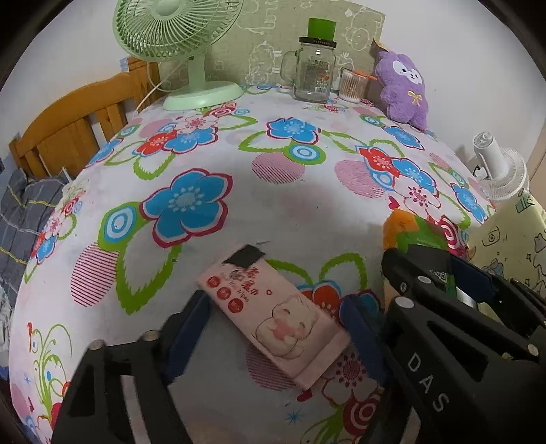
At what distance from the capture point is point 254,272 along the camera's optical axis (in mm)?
125

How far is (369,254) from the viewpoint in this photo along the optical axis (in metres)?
0.146

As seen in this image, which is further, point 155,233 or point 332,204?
point 332,204

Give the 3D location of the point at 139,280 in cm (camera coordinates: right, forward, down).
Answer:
(-9.5, 12.3, 2.9)

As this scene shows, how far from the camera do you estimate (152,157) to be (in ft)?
0.693

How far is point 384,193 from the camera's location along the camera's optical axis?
7.50 inches

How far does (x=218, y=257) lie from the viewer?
0.139 m

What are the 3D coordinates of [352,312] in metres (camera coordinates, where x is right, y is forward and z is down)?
(0.037, 0.092, 0.035)

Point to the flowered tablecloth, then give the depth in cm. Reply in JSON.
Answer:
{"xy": [239, 191], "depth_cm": 17.8}

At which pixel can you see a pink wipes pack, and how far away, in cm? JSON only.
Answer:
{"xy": [273, 314], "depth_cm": 10.9}

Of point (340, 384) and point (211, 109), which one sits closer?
point (340, 384)

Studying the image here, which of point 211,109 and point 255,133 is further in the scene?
point 211,109

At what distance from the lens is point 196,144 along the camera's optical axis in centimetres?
22.7

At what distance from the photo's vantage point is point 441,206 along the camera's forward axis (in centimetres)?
19.1

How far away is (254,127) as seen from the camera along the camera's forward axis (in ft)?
0.845

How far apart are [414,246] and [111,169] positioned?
324mm

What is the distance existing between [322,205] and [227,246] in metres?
0.086

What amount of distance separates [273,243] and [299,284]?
0.035 metres

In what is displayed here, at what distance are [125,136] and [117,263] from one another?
0.878 ft
